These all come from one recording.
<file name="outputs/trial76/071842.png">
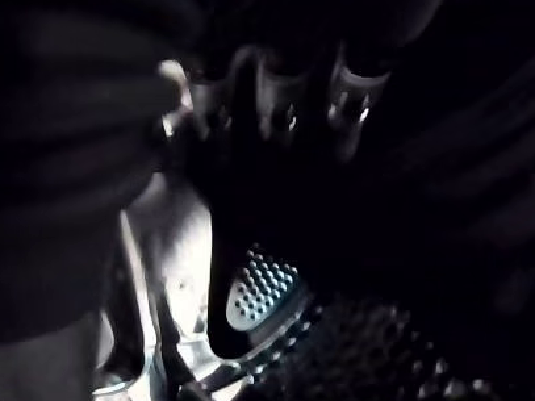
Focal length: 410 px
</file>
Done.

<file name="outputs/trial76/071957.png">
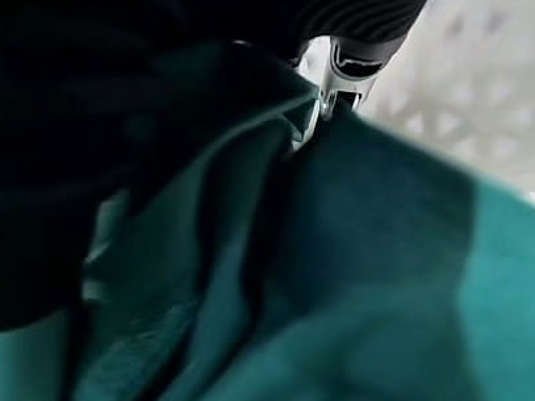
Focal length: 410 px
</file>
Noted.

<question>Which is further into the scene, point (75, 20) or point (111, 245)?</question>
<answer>point (111, 245)</answer>
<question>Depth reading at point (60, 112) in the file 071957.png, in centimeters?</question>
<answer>4.7</answer>
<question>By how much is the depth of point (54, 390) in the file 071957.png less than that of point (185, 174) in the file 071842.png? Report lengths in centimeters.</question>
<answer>5.9</answer>
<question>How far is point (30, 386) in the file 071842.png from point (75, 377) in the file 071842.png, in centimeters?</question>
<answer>0.7</answer>
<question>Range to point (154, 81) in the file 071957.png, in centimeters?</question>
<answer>6.1</answer>
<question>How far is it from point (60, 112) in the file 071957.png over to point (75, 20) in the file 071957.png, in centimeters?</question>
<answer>1.0</answer>
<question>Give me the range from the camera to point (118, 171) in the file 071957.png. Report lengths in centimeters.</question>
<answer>5.6</answer>
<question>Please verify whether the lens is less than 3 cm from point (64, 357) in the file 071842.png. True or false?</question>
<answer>false</answer>
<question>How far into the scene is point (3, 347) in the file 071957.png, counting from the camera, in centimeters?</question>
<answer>5.5</answer>
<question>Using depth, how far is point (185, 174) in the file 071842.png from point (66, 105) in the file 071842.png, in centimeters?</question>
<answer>7.3</answer>
